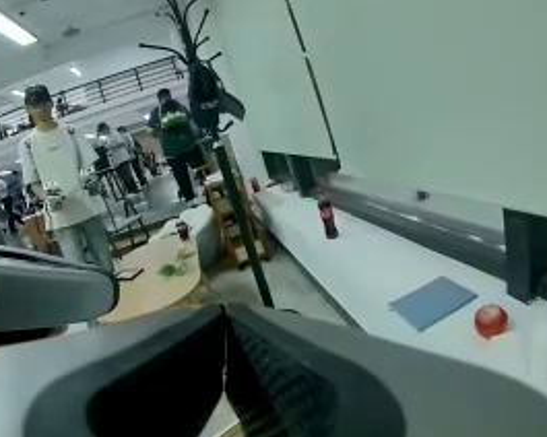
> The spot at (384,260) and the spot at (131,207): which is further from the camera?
spot at (131,207)
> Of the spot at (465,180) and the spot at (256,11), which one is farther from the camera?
spot at (256,11)
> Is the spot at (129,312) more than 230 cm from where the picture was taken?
no
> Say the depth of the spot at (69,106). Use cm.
405
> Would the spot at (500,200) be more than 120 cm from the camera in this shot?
no
